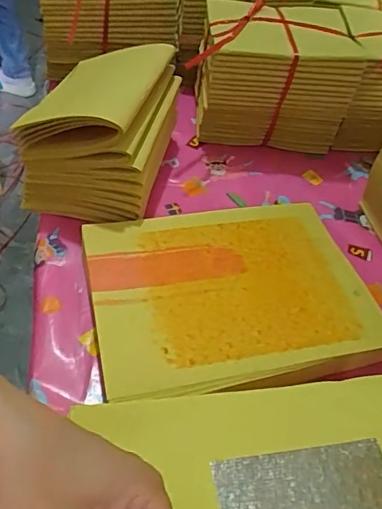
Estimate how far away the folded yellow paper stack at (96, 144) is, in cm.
50.1
